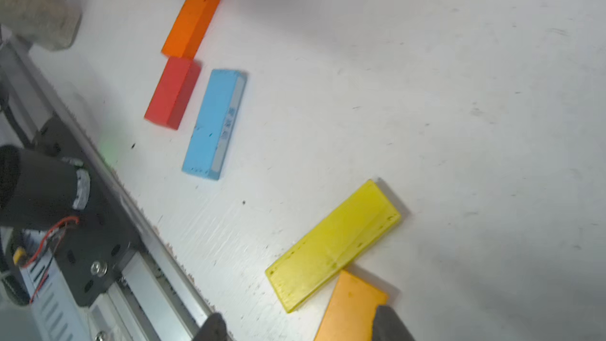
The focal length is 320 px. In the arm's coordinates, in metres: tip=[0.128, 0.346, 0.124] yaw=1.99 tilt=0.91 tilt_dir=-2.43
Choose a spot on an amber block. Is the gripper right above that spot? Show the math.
Amber block: pixel (344, 336)
Where the gripper would land: (345, 310)
Offset right in the image ≈ -0.002 m
Offset up in the image ≈ -0.012 m
Image right, in the arm's axes = (cos(yaw), sin(yaw)) = (cos(1.99), sin(1.99)) = (-0.407, 0.913)
Image up, in the arm's axes = (-sin(yaw), cos(yaw)) = (-0.913, -0.407)
Move = offset right · image right + offset up · image up = -0.002 · (-0.407, 0.913) + (-0.012) · (-0.913, -0.407) = (0.012, 0.003) m
New position = tip + move = (0.128, 0.346) + (0.012, 0.003) = (0.140, 0.349) m
Distance to move = √(0.012² + 0.003²) = 0.012 m
Lined up (within 0.02 m)? 0.012 < 0.02, so yes
